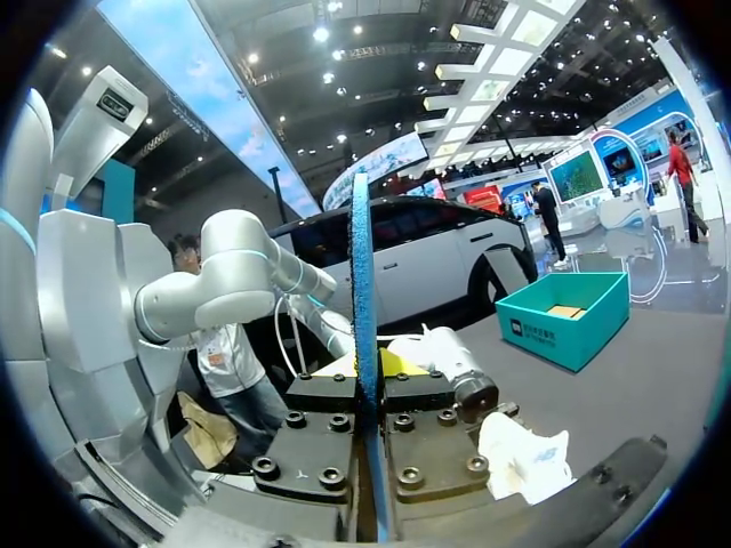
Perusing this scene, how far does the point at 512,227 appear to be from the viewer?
109.58 inches

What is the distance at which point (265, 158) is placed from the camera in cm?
547.1

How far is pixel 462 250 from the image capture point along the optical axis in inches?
106.89

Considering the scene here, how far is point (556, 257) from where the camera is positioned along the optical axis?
12.920ft

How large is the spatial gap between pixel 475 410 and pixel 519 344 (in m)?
0.42

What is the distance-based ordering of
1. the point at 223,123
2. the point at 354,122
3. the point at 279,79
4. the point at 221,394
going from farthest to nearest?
1. the point at 354,122
2. the point at 223,123
3. the point at 279,79
4. the point at 221,394

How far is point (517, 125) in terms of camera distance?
635.7 cm

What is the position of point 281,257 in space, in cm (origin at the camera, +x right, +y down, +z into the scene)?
(-18.6, -1.2, 48.3)

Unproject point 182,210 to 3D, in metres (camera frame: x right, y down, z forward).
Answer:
(-5.390, -1.508, 5.280)

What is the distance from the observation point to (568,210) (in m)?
5.44

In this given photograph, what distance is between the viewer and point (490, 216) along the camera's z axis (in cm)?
280.8

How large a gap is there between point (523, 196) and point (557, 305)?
7.50 m

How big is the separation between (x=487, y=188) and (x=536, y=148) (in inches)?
119.92

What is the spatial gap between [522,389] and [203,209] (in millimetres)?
7246

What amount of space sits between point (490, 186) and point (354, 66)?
5.41 m

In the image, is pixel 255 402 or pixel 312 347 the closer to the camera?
pixel 255 402

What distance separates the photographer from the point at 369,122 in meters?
5.69

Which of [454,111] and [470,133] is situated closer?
[454,111]

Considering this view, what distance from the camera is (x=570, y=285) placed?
2.089ft

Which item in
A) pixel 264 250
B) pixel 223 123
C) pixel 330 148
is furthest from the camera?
pixel 330 148

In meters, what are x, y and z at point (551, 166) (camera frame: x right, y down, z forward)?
(5.861, -3.158, 5.792)

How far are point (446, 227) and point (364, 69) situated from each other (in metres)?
4.11

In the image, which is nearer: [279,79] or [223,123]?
[279,79]
